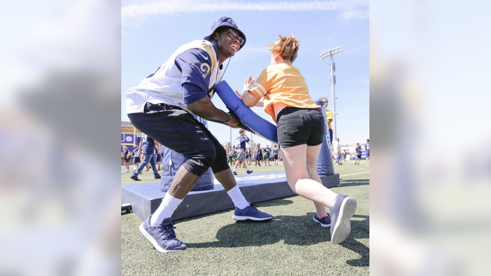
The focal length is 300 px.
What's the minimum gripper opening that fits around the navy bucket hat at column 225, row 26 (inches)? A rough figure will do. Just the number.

10

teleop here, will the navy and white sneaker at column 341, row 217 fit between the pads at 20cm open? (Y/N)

Y

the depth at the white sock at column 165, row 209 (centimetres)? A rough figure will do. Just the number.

194

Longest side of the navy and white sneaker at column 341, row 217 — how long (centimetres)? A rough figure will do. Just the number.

26

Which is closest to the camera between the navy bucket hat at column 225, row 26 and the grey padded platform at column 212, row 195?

navy bucket hat

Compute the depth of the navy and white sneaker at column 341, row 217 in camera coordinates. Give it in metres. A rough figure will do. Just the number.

1.54

